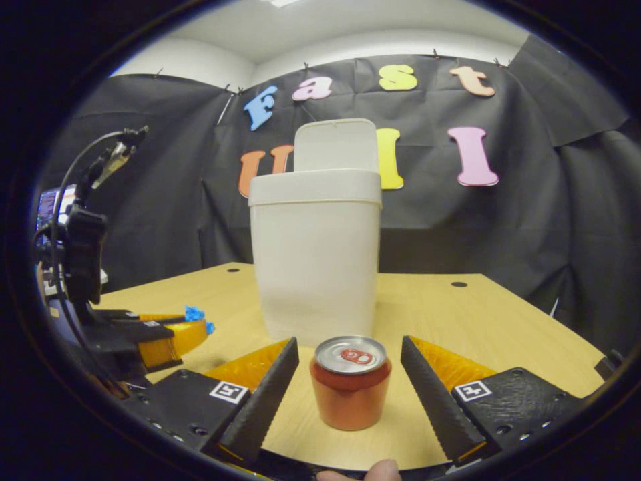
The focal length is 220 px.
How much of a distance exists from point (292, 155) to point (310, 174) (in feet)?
2.456

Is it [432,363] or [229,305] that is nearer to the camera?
[432,363]

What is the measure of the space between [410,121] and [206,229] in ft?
3.946

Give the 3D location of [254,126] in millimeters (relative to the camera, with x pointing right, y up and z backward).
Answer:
(-407, 745, -1031)

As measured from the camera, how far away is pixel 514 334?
227 millimetres

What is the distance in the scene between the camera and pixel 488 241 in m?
0.602

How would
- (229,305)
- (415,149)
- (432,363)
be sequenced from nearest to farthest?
(432,363), (229,305), (415,149)

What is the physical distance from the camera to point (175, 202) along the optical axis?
0.979 meters

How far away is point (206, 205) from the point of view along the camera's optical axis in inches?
43.26

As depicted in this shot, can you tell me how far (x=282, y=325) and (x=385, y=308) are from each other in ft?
0.839

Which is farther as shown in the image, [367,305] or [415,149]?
[415,149]

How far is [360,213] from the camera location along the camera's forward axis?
0.880ft

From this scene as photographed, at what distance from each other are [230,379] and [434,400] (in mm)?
102

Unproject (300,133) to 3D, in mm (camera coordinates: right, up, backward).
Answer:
(-57, 290, -450)

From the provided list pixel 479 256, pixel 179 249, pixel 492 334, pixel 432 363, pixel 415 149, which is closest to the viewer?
pixel 432 363

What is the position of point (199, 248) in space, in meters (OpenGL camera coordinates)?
(-0.716, -0.043, -1.110)

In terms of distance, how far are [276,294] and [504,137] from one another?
0.990 meters

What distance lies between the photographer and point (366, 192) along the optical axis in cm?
26.6

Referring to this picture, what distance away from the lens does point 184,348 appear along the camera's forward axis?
164 mm

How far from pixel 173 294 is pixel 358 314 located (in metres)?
0.576

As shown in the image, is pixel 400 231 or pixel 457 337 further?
pixel 400 231

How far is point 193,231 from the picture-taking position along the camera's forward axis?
3.543 feet

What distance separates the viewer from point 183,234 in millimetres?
1029
